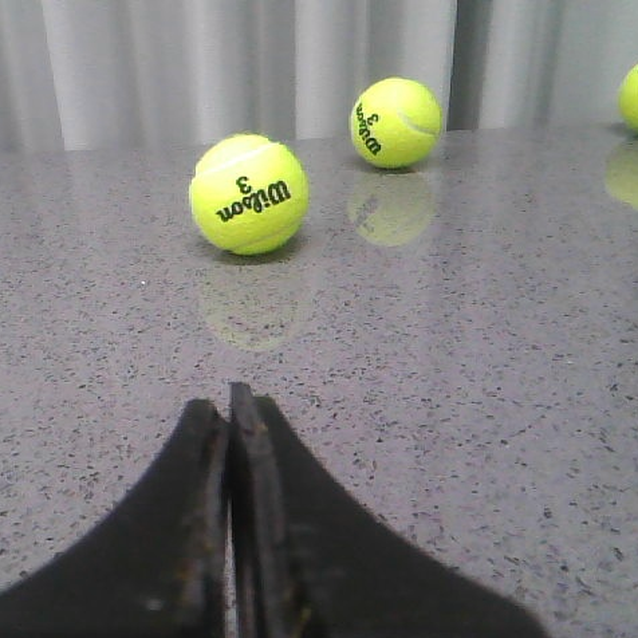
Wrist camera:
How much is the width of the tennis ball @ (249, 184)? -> Roughly 61 mm
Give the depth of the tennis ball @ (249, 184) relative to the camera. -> Roughly 333 mm
